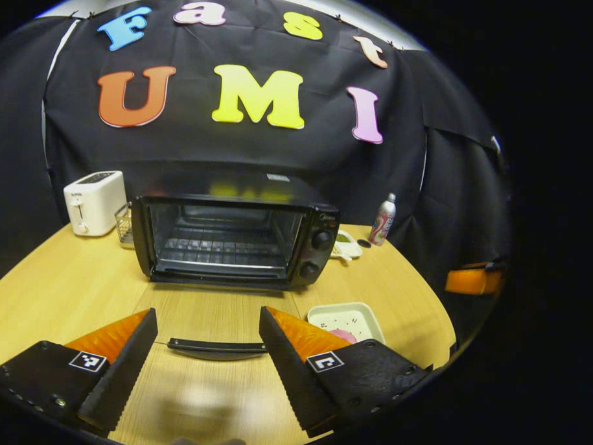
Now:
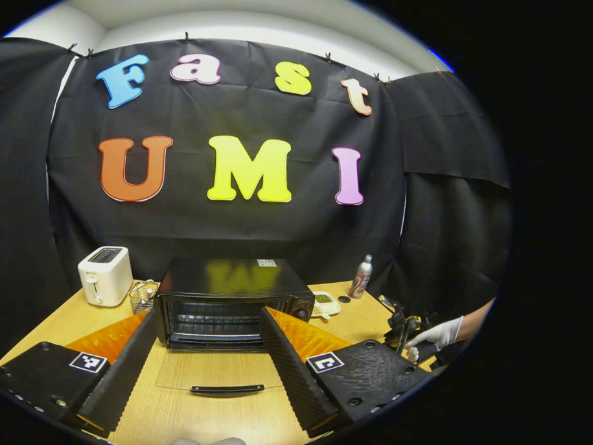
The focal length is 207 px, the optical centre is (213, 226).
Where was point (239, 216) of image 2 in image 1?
[247, 140]
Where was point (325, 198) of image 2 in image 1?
[341, 131]
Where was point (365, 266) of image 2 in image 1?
[388, 205]
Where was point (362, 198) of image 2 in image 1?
[381, 137]
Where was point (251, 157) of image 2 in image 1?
[260, 84]
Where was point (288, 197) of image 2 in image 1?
[300, 124]
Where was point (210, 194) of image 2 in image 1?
[215, 116]
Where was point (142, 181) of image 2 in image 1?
[142, 106]
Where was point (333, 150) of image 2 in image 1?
[348, 88]
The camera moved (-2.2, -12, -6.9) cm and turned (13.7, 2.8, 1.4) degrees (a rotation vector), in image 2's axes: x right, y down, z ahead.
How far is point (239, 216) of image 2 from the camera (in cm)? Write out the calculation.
In image 1: (247, 140)
Lens distortion: too large to triangulate
Depth ≈ 75.4 cm
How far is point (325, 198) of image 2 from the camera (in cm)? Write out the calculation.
In image 1: (341, 131)
Lens distortion: too large to triangulate
Depth ≈ 74.1 cm
